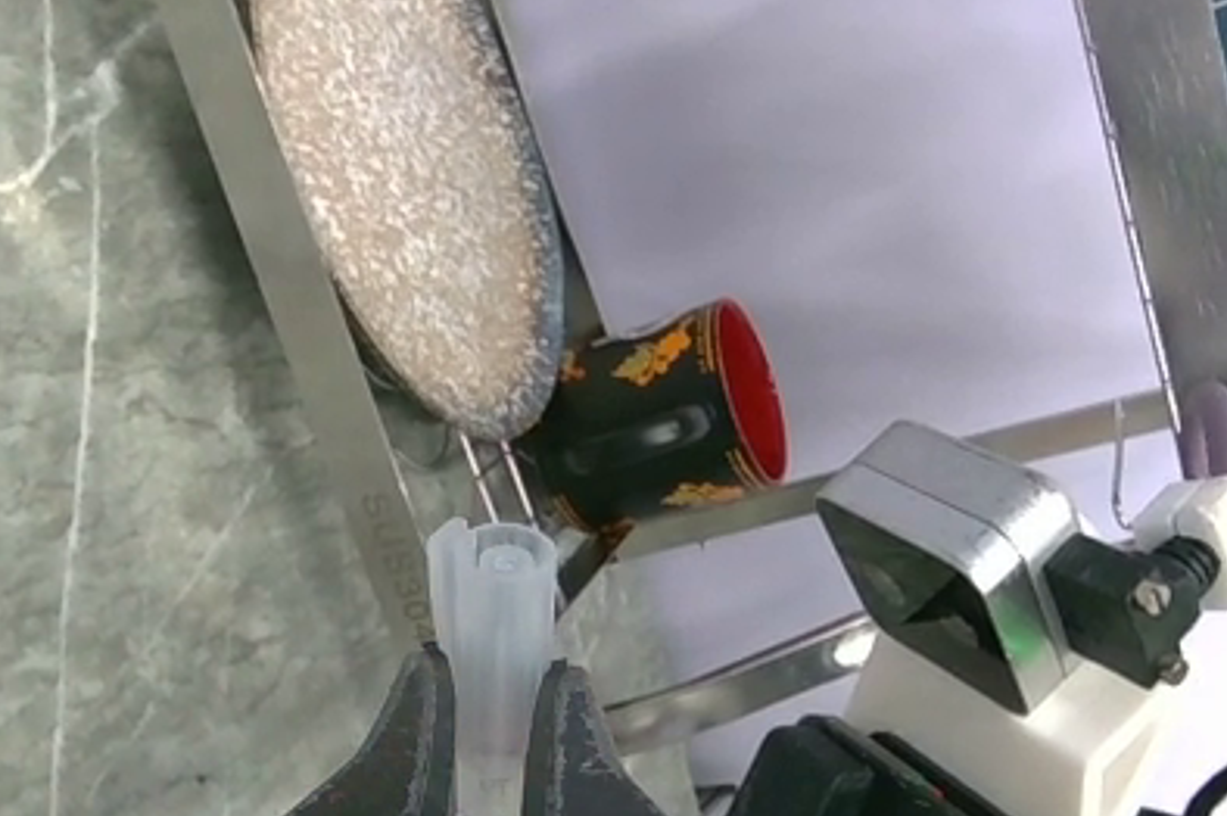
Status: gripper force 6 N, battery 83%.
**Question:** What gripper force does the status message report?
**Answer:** The reported gripper force is 6 N.

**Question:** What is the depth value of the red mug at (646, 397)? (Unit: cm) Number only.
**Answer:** 61.2

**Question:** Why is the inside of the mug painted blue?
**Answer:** The inside of the mug is red, not blue.

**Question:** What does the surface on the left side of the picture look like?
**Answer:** It is a mottled grey-green surface with pale, marble-like veins.

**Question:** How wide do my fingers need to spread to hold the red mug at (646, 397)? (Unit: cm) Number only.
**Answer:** 9.3

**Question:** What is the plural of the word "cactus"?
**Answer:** Cacti or cactuses

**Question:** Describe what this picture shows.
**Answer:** A gripper holds a translucent plastic piece near a metal rack containing a mug lying on its side and a speckled oval object, with a grey-green surface to the left.

